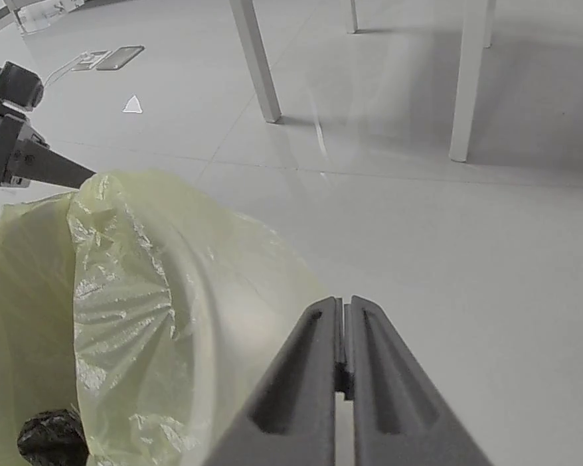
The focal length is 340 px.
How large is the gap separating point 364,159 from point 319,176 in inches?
2.90

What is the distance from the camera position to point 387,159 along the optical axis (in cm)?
48.5

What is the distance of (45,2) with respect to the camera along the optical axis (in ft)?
5.930

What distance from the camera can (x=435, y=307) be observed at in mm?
358

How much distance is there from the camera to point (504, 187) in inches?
16.04

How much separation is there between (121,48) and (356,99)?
0.891 meters

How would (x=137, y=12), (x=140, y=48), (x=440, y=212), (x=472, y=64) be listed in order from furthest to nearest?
(x=137, y=12) > (x=140, y=48) > (x=440, y=212) > (x=472, y=64)

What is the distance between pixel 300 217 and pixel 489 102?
380mm

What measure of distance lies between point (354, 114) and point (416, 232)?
25.4 cm

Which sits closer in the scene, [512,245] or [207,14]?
[512,245]

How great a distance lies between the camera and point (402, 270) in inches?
15.40

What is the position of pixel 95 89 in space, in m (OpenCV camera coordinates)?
(-0.566, -0.364, 0.852)

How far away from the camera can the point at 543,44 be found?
21.75 inches

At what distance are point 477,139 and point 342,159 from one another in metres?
0.214

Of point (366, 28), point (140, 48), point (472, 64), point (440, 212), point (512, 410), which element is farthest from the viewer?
point (140, 48)

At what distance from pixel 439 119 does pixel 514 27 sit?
0.424 m

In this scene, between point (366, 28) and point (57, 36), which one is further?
point (57, 36)

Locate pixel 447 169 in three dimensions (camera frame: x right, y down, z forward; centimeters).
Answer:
(21.9, -8.1, 44.9)

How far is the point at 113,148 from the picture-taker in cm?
65.9

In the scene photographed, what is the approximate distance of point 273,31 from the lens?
0.830 m

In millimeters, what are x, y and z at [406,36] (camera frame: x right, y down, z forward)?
(264, -445, 674)

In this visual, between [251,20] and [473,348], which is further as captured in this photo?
[251,20]

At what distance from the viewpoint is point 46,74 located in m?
1.044
